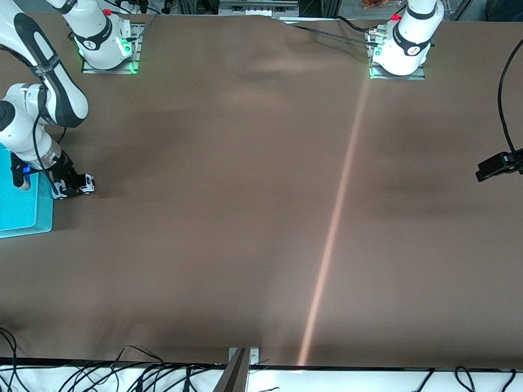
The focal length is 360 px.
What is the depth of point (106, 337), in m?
0.97
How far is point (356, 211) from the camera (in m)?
1.09
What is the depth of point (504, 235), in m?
1.07
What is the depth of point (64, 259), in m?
1.04
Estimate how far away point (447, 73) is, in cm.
125.3
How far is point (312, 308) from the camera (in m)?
1.00
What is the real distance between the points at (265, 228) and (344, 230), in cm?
23.6
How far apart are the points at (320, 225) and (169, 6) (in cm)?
179.8
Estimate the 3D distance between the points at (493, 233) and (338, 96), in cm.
64.6
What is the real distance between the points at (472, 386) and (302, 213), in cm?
64.2
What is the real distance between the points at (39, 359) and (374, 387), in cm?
90.0
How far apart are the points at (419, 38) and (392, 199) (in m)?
0.50
